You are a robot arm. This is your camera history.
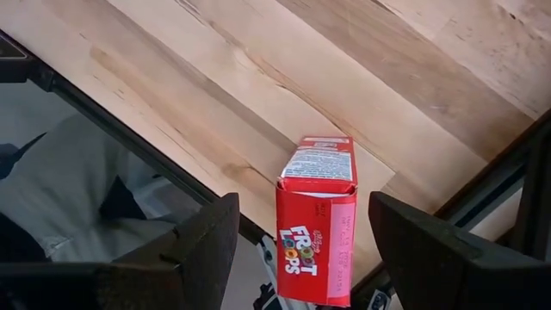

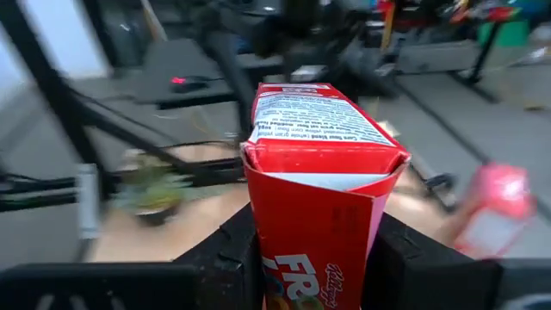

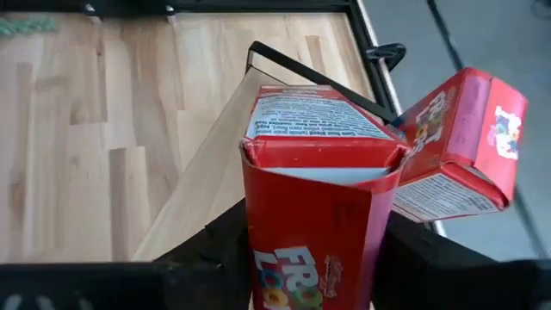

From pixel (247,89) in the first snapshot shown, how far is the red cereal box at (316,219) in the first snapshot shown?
Roughly 0.156 meters in a straight line.

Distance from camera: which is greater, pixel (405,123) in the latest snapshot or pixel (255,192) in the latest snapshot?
The more distant is pixel (405,123) in the latest snapshot.

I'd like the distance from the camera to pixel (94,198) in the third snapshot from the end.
0.652 meters, roughly.

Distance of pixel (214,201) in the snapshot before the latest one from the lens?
Roughly 0.646 meters.

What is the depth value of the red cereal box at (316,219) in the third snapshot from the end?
Its depth is about 0.142 meters.

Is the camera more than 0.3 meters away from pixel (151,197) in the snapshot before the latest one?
yes

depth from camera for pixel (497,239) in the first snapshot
Estimated at 0.240 meters.

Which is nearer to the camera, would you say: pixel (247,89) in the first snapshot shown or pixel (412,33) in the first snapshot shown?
Pixel (412,33) in the first snapshot shown is the nearer one.

